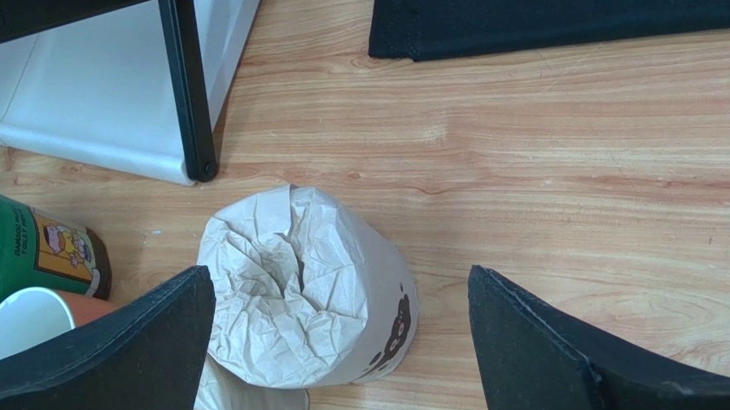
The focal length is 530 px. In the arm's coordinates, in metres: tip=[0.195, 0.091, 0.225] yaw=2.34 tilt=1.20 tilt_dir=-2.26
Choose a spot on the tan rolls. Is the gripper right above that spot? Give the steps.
Tan rolls: at (303, 289)
Where the gripper would land: (440, 337)
Error right in the image ≈ -0.053 m
Error up in the image ≈ 0.017 m
Image right, in the arm's axes = (cos(yaw), sin(yaw)) = (cos(2.34), sin(2.34)) = (-0.696, 0.718)
Image up, in the arm's axes = (-sin(yaw), cos(yaw)) = (-0.718, -0.696)
Move = error right · image right + error up · image up = -0.053 · (-0.696, 0.718) + 0.017 · (-0.718, -0.696) = (0.025, -0.050) m
New position = tip + move = (0.195, 0.091) + (0.025, -0.050) = (0.220, 0.041) m
Distance to move = √(0.025² + (-0.050)²) = 0.056 m
Lined up (within 0.02 m)? 0.056 ≥ 0.02, so no
